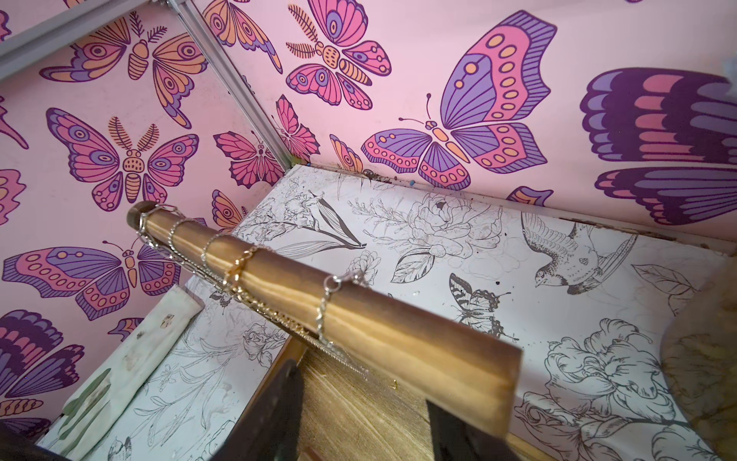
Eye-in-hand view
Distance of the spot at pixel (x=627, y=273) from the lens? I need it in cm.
26.4cm, roughly.
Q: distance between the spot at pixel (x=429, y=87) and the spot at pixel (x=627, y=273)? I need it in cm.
Roughly 29.4cm in a straight line.
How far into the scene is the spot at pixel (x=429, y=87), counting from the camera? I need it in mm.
Depth: 342mm.
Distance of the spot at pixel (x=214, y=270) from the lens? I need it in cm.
Estimated at 10.4cm.
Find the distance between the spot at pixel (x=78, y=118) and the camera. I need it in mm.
Approximately 437mm.
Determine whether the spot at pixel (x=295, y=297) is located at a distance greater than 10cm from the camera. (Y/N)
N
